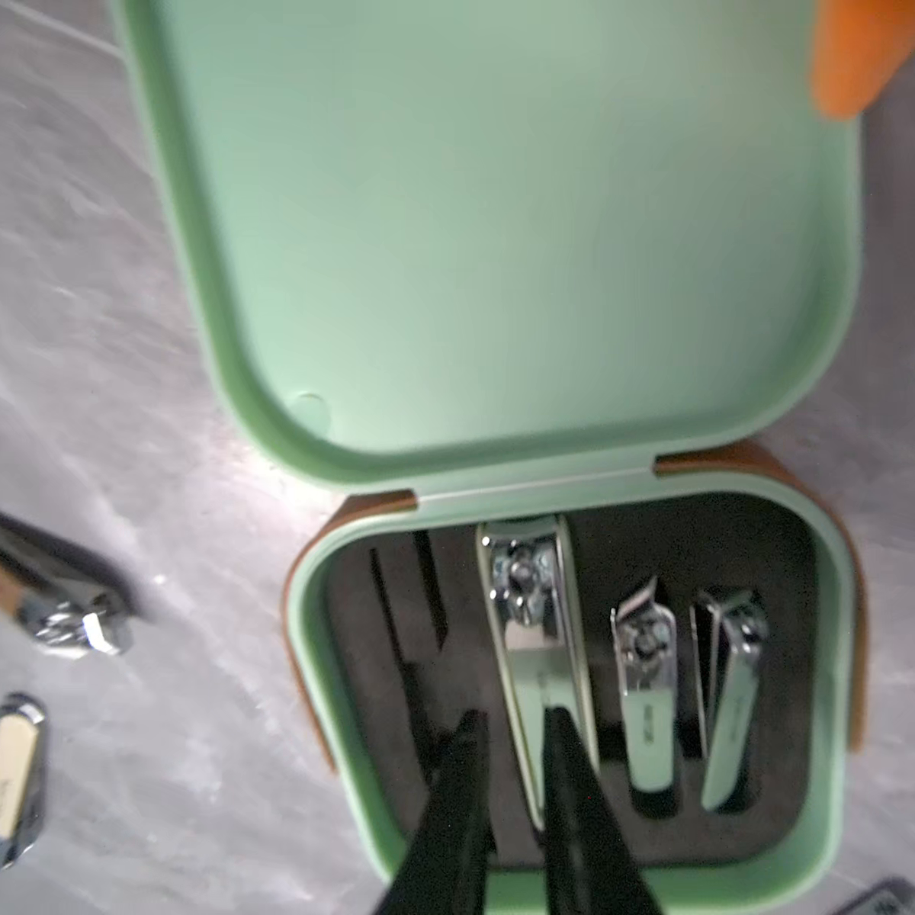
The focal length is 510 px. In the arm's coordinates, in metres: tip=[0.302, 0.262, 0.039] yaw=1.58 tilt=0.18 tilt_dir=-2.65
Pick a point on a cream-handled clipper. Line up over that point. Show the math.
Cream-handled clipper: pixel (7, 779)
Spot straight below the gripper: (498, 676)
Error right in the image ≈ -0.141 m
Error up in the image ≈ -0.052 m
Image right, in the arm's axes = (cos(yaw), sin(yaw)) = (cos(1.58), sin(1.58)) = (-0.009, 1.000)
Image up, in the arm's axes = (-sin(yaw), cos(yaw)) = (-1.000, -0.009)
Move = error right × image right + error up × image up = -0.141 × (-0.009, 1.000) + (-0.052) × (-1.000, -0.009) = (0.053, -0.141) m
New position = tip + move = (0.302, 0.262) + (0.053, -0.141) = (0.355, 0.121) m
Distance to move = √(0.053² + (-0.141)²) = 0.151 m
Lined up before moving (within 0.02 m)? 0.151 ≥ 0.02, so no
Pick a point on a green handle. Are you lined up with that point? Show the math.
Green handle: pixel (528, 601)
Spot straight below the gripper: (498, 676)
Error right in the image ≈ 0.006 m
Error up in the image ≈ 0.018 m
Image right, in the arm's axes = (cos(yaw), sin(yaw)) = (cos(1.58), sin(1.58)) = (-0.009, 1.000)
Image up, in the arm's axes = (-sin(yaw), cos(yaw)) = (-1.000, -0.009)
Move = error right × image right + error up × image up = 0.006 × (-0.009, 1.000) + 0.018 × (-1.000, -0.009) = (-0.018, 0.006) m
New position = tip + move = (0.302, 0.262) + (-0.018, 0.006) = (0.284, 0.268) m
Distance to move = √((-0.018)² + 0.006²) = 0.019 m
Lined up (within 0.02 m)? 0.019 < 0.02, so yes
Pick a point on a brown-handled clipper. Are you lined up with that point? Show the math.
Brown-handled clipper: pixel (7, 569)
Spot straight below the gripper: (498, 676)
Error right in the image ≈ -0.116 m
Error up in the image ≈ 0.016 m
Image right, in the arm's axes = (cos(yaw), sin(yaw)) = (cos(1.58), sin(1.58)) = (-0.009, 1.000)
Image up, in the arm's axes = (-sin(yaw), cos(yaw)) = (-1.000, -0.009)
Move = error right × image right + error up × image up = -0.116 × (-0.009, 1.000) + 0.016 × (-1.000, -0.009) = (-0.015, -0.116) m
New position = tip + move = (0.302, 0.262) + (-0.015, -0.116) = (0.287, 0.146) m
Distance to move = √((-0.015)² + (-0.116)²) = 0.117 m
Lined up (within 0.02 m)? 0.117 ≥ 0.02, so no
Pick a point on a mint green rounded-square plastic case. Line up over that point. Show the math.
Mint green rounded-square plastic case: pixel (508, 236)
Spot straight below the gripper: (498, 676)
Error right in the image ≈ 0.000 m
Error up in the image ≈ 0.083 m
Image right, in the arm's axes = (cos(yaw), sin(yaw)) = (cos(1.58), sin(1.58)) = (-0.009, 1.000)
Image up, in the arm's axes = (-sin(yaw), cos(yaw)) = (-1.000, -0.009)
Move = error right × image right + error up × image up = 0.000 × (-0.009, 1.000) + 0.083 × (-1.000, -0.009) = (-0.083, -0.001) m
New position = tip + move = (0.302, 0.262) + (-0.083, -0.001) = (0.219, 0.261) m
Distance to move = √((-0.083)² + (-0.001)²) = 0.083 m
Lined up before moving (within 0.02 m)? 0.083 ≥ 0.02, so no
